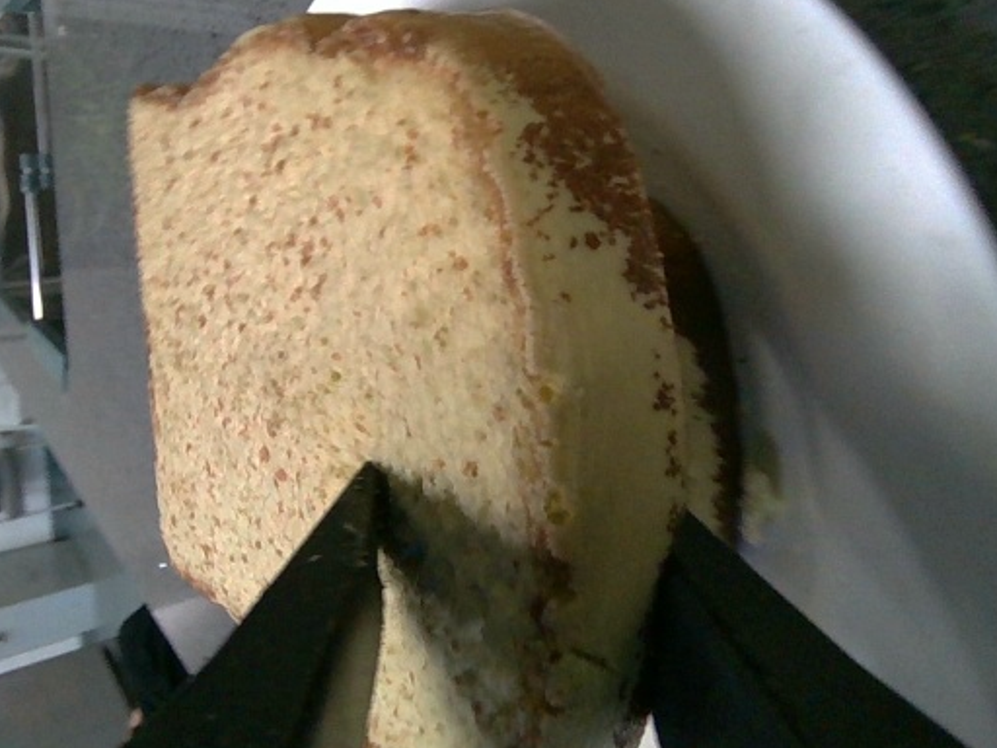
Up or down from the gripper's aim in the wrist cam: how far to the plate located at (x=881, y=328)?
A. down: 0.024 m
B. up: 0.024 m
B

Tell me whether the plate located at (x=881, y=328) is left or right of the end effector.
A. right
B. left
A

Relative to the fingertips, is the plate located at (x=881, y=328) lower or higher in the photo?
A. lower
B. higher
B

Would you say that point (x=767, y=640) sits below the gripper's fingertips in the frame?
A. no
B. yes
B

